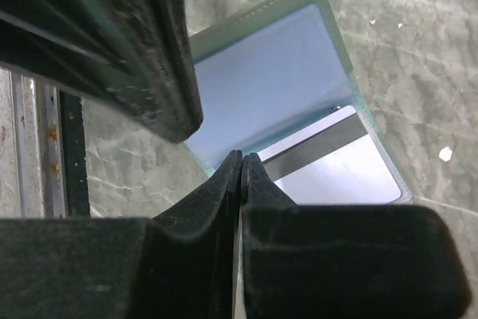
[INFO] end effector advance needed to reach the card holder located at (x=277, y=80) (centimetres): 6
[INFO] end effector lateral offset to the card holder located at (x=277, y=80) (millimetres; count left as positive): -14
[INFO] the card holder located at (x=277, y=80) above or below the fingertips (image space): above
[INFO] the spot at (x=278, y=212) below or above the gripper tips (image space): below
